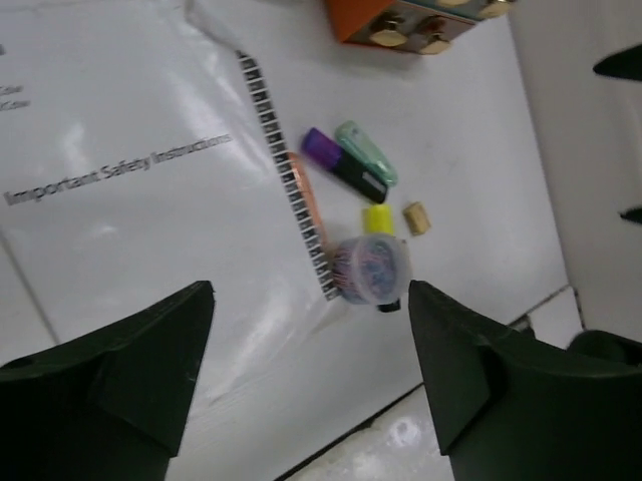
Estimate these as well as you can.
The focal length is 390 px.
depth reading for the purple highlighter at (x=322, y=149): 34.5 centimetres
gripper lateral delta to the purple highlighter at (x=322, y=149): right: 0.5 centimetres
